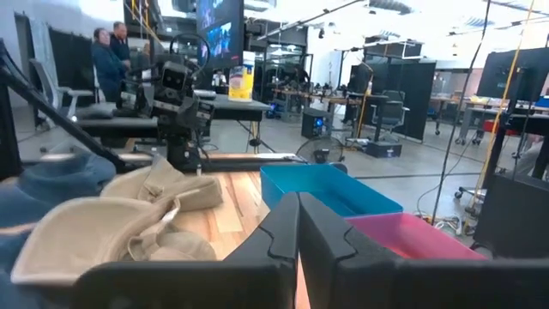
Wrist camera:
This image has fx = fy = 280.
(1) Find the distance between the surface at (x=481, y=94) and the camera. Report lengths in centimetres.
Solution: Its depth is about 274 centimetres.
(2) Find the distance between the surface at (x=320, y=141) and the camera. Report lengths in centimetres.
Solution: Its depth is about 308 centimetres.
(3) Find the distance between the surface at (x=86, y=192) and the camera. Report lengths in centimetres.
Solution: Its depth is about 49 centimetres.
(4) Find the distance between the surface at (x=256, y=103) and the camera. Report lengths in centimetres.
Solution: Its depth is about 121 centimetres.
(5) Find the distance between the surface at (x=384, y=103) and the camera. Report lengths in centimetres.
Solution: Its depth is about 466 centimetres.
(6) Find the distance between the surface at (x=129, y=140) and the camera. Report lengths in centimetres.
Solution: Its depth is about 102 centimetres.
